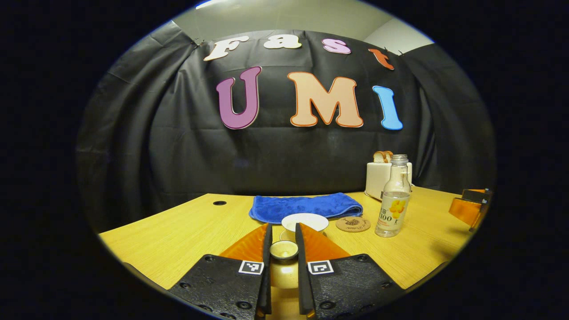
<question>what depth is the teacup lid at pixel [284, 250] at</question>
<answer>10 cm</answer>
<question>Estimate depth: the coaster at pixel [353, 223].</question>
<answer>29 cm</answer>
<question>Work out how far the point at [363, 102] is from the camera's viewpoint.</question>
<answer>57 cm</answer>
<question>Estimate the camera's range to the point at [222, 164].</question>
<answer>61 cm</answer>
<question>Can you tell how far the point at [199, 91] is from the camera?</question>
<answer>58 cm</answer>
